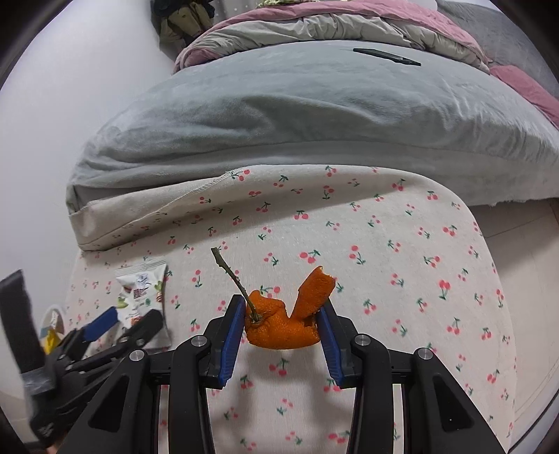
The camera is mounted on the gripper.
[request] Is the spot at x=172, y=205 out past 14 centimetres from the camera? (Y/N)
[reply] Y
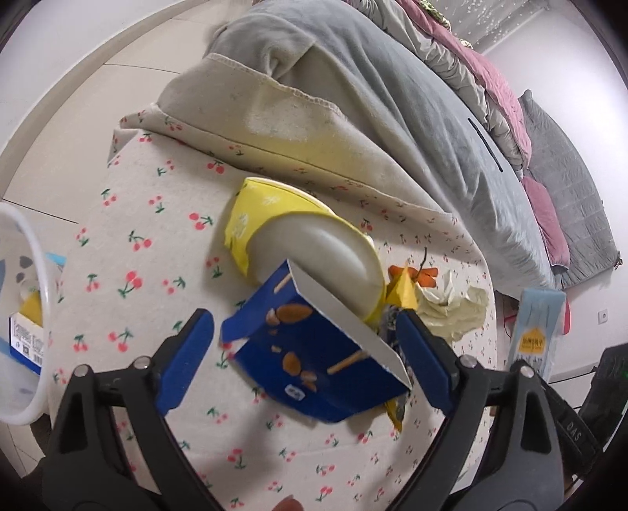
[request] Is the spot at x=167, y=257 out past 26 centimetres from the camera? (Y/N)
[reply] N
